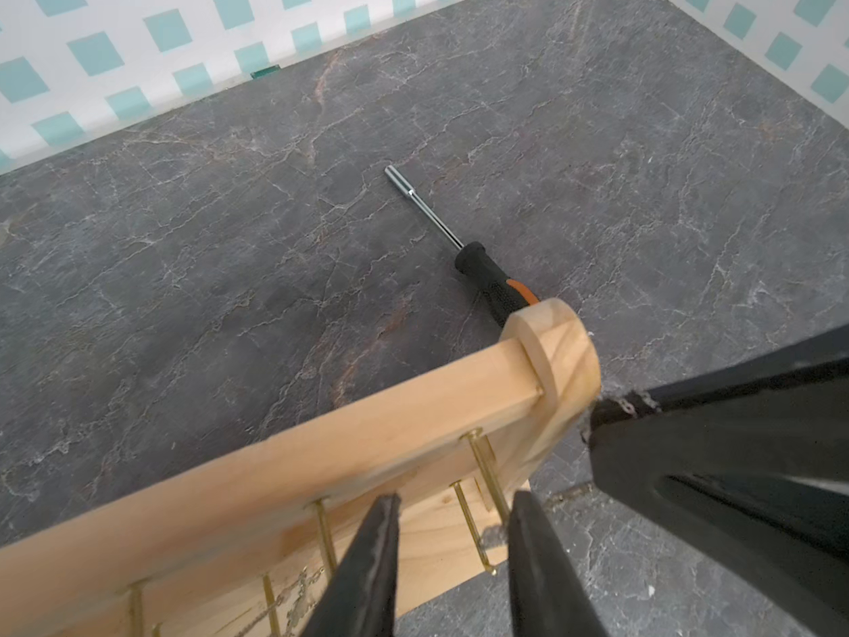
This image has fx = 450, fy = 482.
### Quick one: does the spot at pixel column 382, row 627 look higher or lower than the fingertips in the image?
lower

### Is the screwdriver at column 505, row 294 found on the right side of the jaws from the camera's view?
yes

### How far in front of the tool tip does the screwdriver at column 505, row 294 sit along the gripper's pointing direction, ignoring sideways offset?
20.2 cm

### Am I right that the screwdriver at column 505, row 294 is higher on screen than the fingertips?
yes

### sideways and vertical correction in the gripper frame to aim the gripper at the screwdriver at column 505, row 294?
right: 3.7 cm, then down: 6.3 cm

